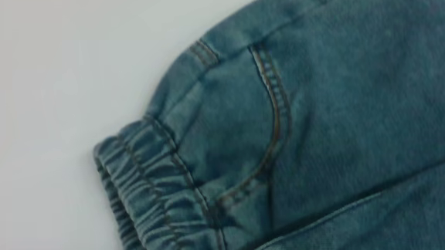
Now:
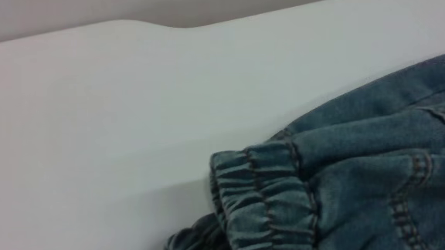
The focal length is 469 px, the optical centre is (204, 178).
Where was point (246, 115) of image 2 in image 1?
[180, 20]
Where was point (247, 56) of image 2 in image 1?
out of view
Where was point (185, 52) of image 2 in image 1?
out of view
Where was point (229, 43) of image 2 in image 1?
out of view
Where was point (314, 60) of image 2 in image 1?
out of view
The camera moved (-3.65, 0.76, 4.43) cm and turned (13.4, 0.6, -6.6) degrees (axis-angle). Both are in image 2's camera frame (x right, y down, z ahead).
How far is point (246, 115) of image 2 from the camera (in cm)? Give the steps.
Match in image 1: (180, 20)
Lens distortion: small
With the camera's turn undone = (180, 20) rotated by (-13.4, -0.6, 6.6) degrees = (188, 133)
Parallax in x = 188 - 246 = -58 px
Pixels from centre = 188 - 204 = -16 px
Depth = (focal length · move right - pixels from centre · move ahead) / parallax = (469 · (-3.65) - (-16) · 4.43) / (-58) = (-1711.85 - (-70.88)) / (-58) = -1640.97 / (-58) = 28.3 cm
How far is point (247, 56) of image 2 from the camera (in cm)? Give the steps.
Match in image 1: out of view, so can't triangulate
Depth ≈ 31.3 cm
